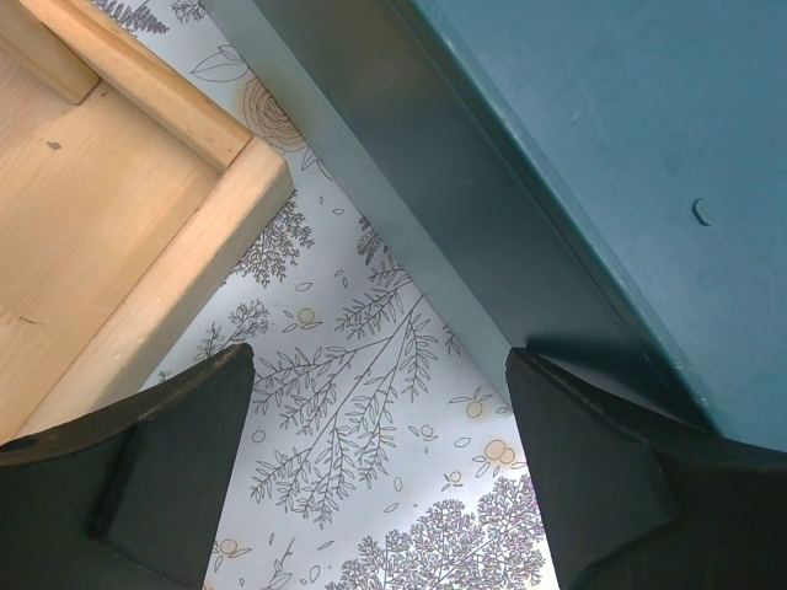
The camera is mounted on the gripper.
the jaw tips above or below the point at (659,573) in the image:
Above.
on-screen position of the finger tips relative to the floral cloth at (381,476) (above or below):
Above.
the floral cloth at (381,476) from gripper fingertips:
11 cm.
